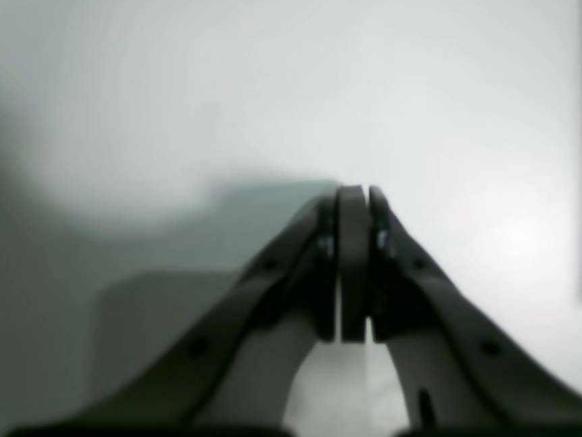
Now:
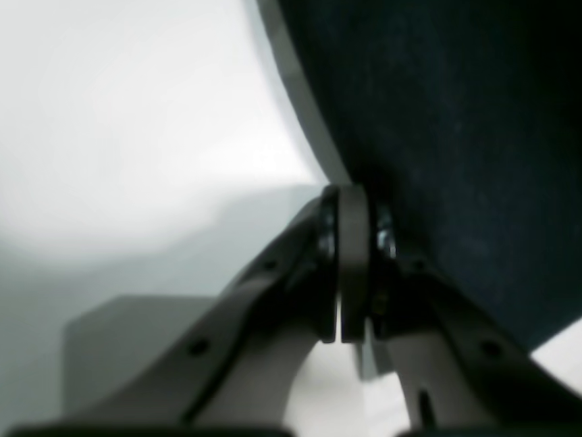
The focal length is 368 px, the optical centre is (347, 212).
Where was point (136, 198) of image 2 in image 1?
[436, 127]
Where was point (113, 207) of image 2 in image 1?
[417, 131]
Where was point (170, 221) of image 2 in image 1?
[459, 150]
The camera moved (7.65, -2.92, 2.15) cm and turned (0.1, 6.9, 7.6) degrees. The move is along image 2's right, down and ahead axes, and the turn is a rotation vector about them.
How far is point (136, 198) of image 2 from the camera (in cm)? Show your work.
In image 1: (436, 127)
Lens distortion: small
With the camera's turn undone = (436, 127) rotated by (-0.1, -6.9, -7.6) degrees = (379, 121)
Shift in x = 379 - 136 = 243 px
Pixels from centre = 379 - 347 = 32 px
Depth = (focal length * move right - pixels from centre * move ahead) / shift = (368 * 7.65 - 32 * 2.15) / 243 = (2815.2 - 68.8) / 243 = 2746.4 / 243 = 11.3 cm
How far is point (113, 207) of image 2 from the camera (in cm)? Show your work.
In image 1: (417, 131)
Lens distortion: small
With the camera's turn undone = (417, 131) rotated by (-0.1, -6.9, -7.6) degrees = (361, 127)
Shift in x = 361 - 113 = 248 px
Pixels from centre = 361 - 347 = 14 px
Depth = (focal length * move right - pixels from centre * move ahead) / shift = (368 * 7.65 - 14 * 2.15) / 248 = (2815.2 - 30.1) / 248 = 2785.1 / 248 = 11.2 cm
